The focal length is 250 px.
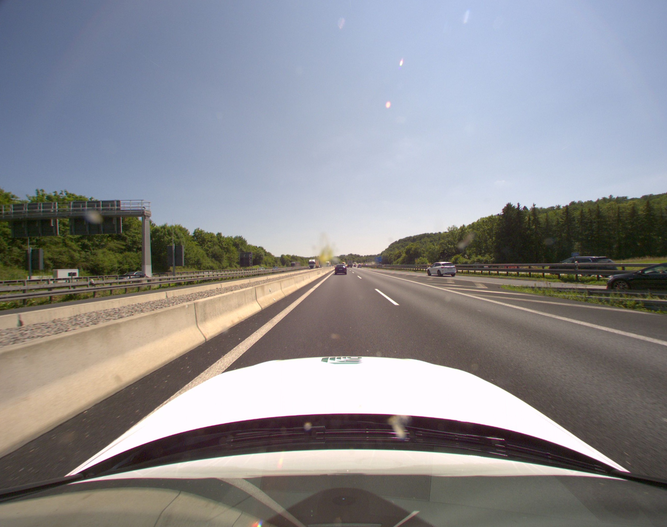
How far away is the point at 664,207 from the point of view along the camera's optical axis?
57.5m

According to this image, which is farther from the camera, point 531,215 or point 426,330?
point 531,215

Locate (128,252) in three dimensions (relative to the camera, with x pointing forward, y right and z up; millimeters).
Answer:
(47137, -39706, 1703)

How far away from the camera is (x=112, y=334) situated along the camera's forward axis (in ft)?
10.6

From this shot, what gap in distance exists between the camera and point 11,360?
2.25m

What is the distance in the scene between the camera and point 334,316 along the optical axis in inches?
283

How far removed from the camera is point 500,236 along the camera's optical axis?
78324 millimetres

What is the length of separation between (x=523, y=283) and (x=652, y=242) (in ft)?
237

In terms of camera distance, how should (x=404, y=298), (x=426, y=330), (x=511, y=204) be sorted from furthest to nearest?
1. (x=511, y=204)
2. (x=404, y=298)
3. (x=426, y=330)

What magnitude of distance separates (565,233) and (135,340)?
92647 millimetres

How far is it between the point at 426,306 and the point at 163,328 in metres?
7.51

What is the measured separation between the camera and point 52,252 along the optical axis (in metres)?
34.9

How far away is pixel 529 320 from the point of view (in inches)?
248

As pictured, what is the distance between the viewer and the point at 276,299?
10381mm

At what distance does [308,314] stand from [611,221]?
89.1 meters

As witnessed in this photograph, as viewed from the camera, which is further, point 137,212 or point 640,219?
point 640,219

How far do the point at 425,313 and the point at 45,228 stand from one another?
39.1 metres

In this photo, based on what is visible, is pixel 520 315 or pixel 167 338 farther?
pixel 520 315

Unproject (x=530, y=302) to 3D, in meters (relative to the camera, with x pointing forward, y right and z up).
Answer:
(9.07, 7.00, -1.47)

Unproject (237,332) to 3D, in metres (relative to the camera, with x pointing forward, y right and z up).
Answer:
(5.68, -2.28, -1.57)

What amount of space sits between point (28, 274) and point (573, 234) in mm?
116347

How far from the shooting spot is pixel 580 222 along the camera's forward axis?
65283 mm

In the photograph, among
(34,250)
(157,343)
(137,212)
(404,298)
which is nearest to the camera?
(157,343)
